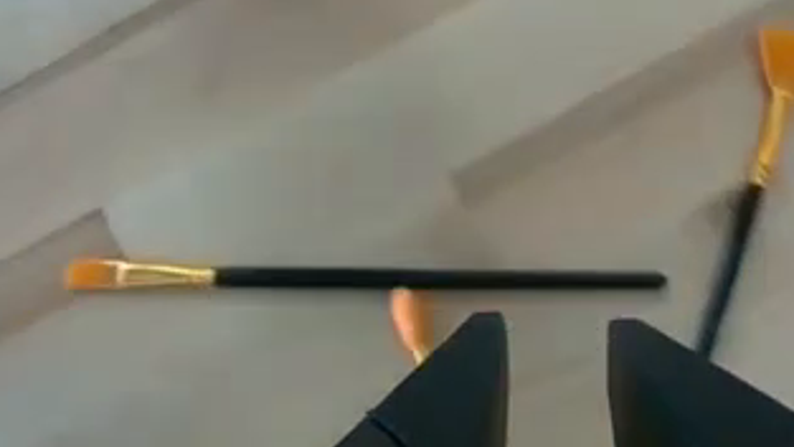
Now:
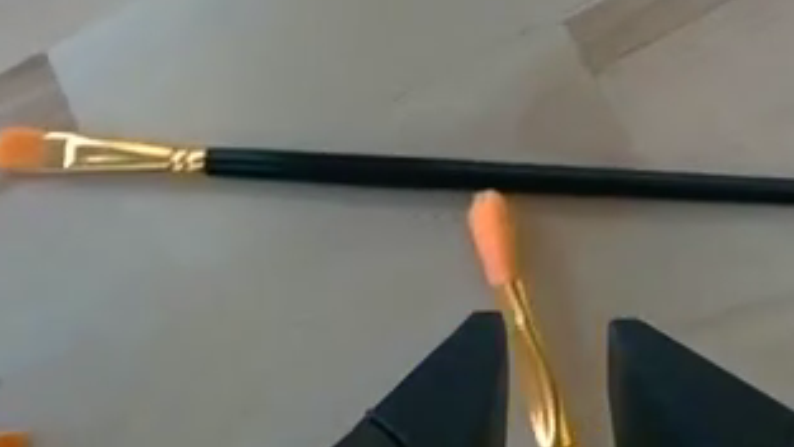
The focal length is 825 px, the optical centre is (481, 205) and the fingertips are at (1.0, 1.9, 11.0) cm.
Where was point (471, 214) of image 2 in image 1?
[392, 304]
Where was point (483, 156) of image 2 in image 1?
[400, 265]
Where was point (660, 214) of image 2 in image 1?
[516, 299]
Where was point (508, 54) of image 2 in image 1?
[414, 197]
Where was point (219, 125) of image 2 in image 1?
[224, 252]
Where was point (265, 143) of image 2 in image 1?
[255, 262]
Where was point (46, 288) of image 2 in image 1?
[102, 370]
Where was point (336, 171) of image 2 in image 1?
[303, 279]
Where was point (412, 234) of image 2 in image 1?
[352, 324]
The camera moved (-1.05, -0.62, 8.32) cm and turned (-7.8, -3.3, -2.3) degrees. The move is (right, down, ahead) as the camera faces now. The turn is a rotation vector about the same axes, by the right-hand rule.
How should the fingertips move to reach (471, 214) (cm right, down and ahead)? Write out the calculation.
In image 1: (392, 304)
Lens distortion: small
Without the rotation = (392, 304) rotated by (7.8, 3.3, 2.3) degrees = (439, 188)
Shift in x = 439 - 471 = -32 px
Pixels from centre = 439 - 481 = -42 px
Depth = (focal length × move right - pixels from centre × move ahead) / shift = (825 × (-1.05) - (-42) × 8.32) / (-32) = (-866.25 - (-349.44)) / (-32) = -516.81 / (-32) = 16.2 cm
Right of the camera = (x - centre x) × depth / focal length = (471 - 481) × 16.2 / 825 = -0.2 cm
Down from the camera = (y - centre y) × depth / focal length = (214 - 205) × 16.2 / 825 = 0.2 cm
Offset = (right, down, depth) - fingertips = (-0.2, 0.2, 16.2) - (1.0, 1.9, 11.0) = (-1.2, -1.7, 5.2) cm
Between the fingers? no
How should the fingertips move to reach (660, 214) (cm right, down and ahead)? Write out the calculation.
In image 1: (516, 299)
Lens distortion: small
Without the rotation = (516, 299) rotated by (7.8, 3.3, 2.3) degrees = (562, 189)
Shift in x = 562 - 660 = -98 px
Pixels from centre = 562 - 481 = 81 px
Depth = (focal length × move right - pixels from centre × move ahead) / shift = (825 × (-1.05) - 81 × 8.32) / (-98) = (-866.25 - 673.92) / (-98) = -1540.17 / (-98) = 15.7 cm
Right of the camera = (x - centre x) × depth / focal length = (660 - 481) × 15.7 / 825 = 3.4 cm
Down from the camera = (y - centre y) × depth / focal length = (214 - 205) × 15.7 / 825 = 0.2 cm
Offset = (right, down, depth) - fingertips = (3.4, 0.2, 15.7) - (1.0, 1.9, 11.0) = (2.4, -1.7, 4.7) cm
Between the fingers? no
